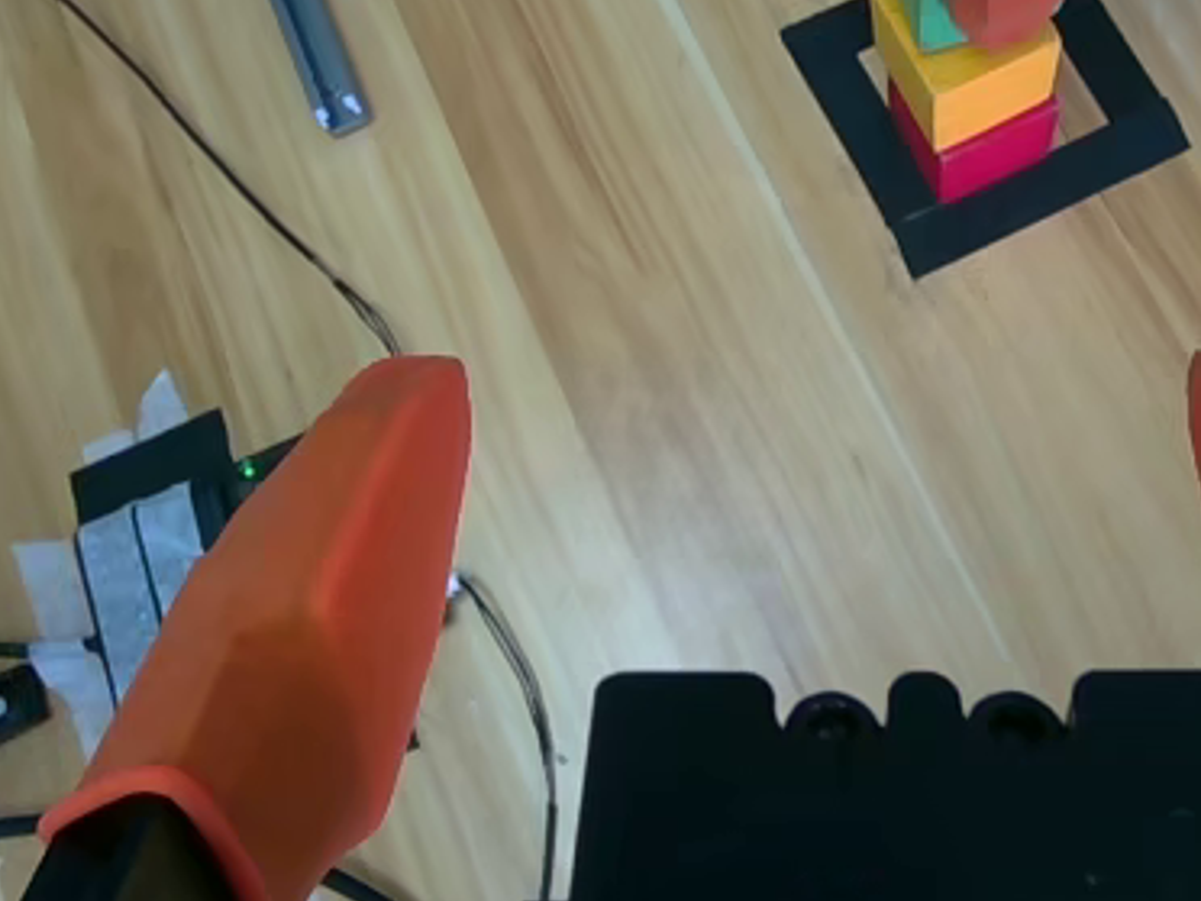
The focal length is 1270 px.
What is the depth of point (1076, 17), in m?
0.432
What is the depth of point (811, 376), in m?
0.410
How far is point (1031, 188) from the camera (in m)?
0.418
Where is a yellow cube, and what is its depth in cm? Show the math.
Position in the image: (963, 92)
Endpoints: (883, 58), (1043, 99)
Apparent span = √((1043 - 883)² + (99 - 58)²) = 165 px
Actual span ≈ 4.9 cm
Distance = focal length · actual span / apparent span = 1270 · 4.9 / 165 = 37.7 cm
